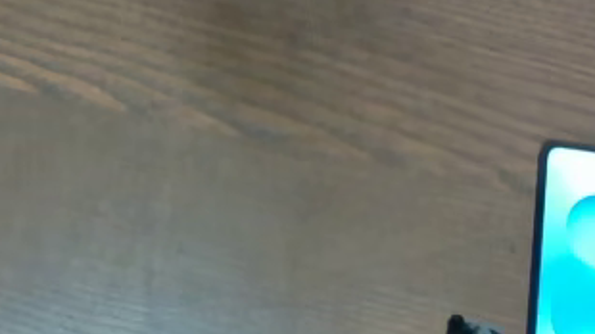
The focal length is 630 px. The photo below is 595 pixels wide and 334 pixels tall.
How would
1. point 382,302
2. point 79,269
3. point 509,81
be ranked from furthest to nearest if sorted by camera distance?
point 509,81 → point 382,302 → point 79,269

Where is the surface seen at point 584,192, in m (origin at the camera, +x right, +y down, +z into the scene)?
(0.174, 0.015, 0.423)

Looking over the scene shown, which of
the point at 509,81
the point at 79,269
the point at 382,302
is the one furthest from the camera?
the point at 509,81

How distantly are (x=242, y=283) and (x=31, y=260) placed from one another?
13.1 centimetres

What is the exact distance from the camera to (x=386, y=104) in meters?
0.418

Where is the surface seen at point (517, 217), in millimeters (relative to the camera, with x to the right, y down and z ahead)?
(135, 31, 422)

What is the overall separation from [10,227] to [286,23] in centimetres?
22.1

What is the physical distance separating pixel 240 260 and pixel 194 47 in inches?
5.52

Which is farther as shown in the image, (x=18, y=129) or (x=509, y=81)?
(x=509, y=81)

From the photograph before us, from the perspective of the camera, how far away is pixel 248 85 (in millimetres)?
404

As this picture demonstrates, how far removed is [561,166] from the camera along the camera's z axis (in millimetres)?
424

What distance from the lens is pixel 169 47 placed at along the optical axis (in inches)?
15.71

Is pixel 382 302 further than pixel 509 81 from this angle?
No

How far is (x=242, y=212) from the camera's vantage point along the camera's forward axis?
1.290 feet

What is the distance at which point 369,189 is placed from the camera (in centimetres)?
40.9

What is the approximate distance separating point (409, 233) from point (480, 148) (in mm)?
72

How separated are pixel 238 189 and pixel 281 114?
0.182ft

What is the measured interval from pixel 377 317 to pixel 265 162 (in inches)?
4.58

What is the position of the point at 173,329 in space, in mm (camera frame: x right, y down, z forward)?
(-76, 98, 376)

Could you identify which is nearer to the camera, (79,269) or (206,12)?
(79,269)

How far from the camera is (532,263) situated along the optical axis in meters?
0.420

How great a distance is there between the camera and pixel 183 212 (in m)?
0.387

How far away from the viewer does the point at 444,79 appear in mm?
427
